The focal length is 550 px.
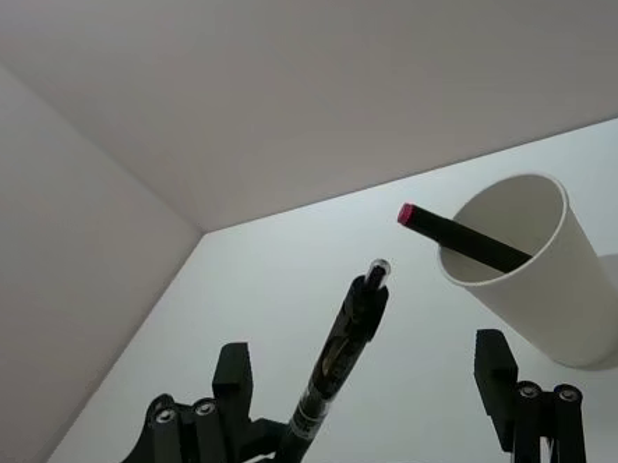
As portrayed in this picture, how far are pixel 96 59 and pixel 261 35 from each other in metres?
0.320

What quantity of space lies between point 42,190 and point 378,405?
72.1 centimetres

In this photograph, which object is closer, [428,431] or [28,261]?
[428,431]

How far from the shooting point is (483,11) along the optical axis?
1.533 ft

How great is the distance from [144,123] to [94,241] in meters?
0.239

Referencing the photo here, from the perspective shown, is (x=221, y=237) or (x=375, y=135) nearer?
(x=375, y=135)

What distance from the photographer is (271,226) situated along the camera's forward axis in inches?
34.52

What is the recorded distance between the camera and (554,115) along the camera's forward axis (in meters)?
0.522

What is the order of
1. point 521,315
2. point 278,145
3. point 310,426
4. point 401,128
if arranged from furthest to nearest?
point 278,145
point 401,128
point 521,315
point 310,426

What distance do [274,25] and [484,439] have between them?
45.9cm

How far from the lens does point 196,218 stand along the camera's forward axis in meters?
1.089

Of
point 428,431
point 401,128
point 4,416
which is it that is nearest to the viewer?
point 428,431

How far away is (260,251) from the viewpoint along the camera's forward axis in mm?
848

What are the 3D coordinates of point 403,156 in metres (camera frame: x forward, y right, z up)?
(0.680, 0.120, 0.094)

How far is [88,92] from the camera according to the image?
2.978ft

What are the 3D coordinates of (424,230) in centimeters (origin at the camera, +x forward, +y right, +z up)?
(35.7, 7.6, 0.1)

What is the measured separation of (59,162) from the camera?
97.0cm

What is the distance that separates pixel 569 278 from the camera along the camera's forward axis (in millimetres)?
313

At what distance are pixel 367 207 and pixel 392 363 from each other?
0.831 ft

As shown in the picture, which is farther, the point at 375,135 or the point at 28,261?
the point at 28,261

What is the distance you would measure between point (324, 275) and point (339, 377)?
1.621 feet

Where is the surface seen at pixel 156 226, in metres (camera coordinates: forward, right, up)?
(1.065, -0.286, 0.011)

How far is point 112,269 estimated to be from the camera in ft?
3.313
